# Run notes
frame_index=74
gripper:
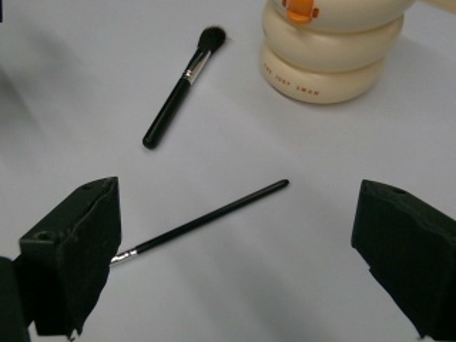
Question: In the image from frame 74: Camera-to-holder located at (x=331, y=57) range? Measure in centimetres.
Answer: 22 centimetres.

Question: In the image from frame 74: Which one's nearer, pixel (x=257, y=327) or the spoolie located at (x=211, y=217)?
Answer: Pixel (x=257, y=327).

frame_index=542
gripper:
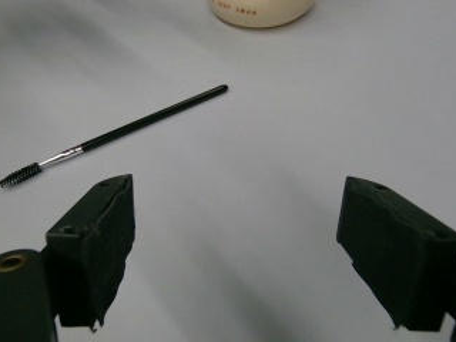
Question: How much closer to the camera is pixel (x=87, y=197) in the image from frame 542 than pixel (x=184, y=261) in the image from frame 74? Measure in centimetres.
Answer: 12 centimetres.

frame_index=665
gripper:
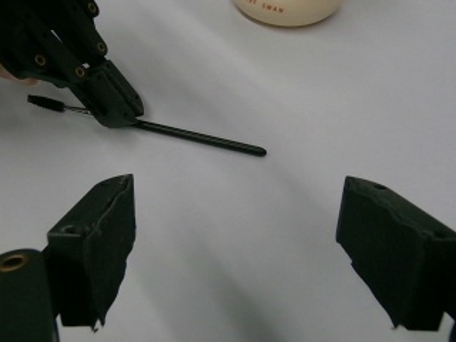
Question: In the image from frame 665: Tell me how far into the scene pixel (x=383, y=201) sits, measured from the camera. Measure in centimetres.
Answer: 8 centimetres.

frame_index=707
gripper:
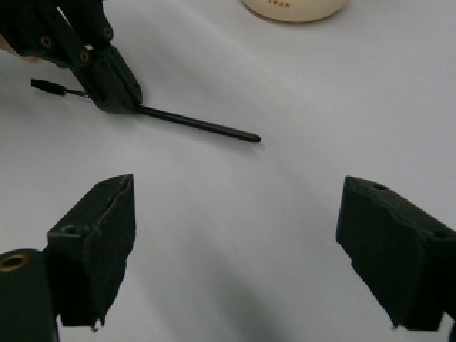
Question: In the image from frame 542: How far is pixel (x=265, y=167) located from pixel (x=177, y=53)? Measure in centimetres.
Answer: 14 centimetres.

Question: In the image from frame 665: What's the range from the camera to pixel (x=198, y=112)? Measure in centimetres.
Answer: 22 centimetres.

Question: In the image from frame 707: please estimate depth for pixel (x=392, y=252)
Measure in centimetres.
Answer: 8 centimetres.

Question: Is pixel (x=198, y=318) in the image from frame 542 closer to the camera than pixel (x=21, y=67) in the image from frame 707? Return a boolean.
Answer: True

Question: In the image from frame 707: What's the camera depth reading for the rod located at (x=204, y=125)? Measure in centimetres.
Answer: 20 centimetres.

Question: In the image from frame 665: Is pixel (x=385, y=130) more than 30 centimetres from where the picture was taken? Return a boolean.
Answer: False

